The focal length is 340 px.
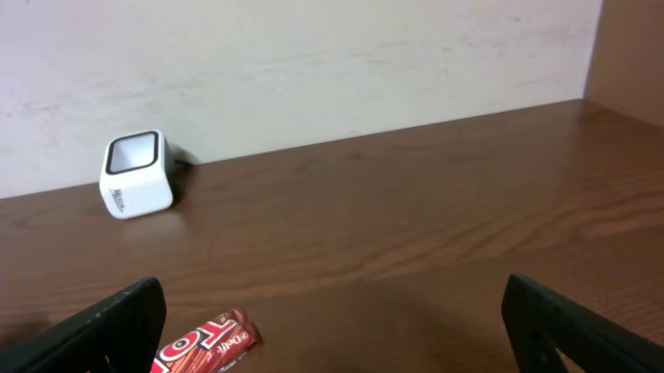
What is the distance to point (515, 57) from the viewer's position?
571mm

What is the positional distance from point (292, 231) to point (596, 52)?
610mm

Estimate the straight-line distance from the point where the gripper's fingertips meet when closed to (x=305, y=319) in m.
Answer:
0.210

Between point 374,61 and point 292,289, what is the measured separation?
393mm

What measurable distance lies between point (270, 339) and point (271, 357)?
0.017m

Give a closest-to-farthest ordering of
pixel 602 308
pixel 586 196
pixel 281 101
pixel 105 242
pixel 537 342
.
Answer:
pixel 537 342, pixel 602 308, pixel 586 196, pixel 105 242, pixel 281 101

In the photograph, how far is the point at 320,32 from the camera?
51.6 cm

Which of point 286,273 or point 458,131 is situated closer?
point 286,273

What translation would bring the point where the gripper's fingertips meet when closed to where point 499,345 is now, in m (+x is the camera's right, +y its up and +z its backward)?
(0.126, -0.084, -0.151)

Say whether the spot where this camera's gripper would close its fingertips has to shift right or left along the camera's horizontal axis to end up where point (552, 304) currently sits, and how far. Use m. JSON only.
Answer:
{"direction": "right", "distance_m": 0.051}

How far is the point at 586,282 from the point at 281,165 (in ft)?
1.374

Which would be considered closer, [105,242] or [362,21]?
[105,242]

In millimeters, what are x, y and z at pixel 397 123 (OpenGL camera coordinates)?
(124, 111, -607)

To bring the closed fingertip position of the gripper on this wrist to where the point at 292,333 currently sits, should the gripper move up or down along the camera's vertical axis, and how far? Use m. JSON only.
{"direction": "down", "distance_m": 0.088}

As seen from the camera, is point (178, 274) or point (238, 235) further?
point (238, 235)

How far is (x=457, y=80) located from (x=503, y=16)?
0.384 ft

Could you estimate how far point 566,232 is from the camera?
337mm

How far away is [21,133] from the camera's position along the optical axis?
540 millimetres

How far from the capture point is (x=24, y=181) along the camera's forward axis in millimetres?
580

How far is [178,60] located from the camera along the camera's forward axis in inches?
20.16

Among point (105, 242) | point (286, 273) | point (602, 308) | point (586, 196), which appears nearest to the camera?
point (602, 308)

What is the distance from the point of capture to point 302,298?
0.309m

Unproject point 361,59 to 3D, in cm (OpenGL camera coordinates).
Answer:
(5.3, 20.3, -54.4)

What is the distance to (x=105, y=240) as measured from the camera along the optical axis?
0.434 meters

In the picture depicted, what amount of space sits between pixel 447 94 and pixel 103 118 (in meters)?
0.580

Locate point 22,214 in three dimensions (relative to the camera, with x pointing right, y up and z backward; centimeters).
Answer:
(-48.6, -4.7, -52.8)

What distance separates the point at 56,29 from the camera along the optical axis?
1.560 feet
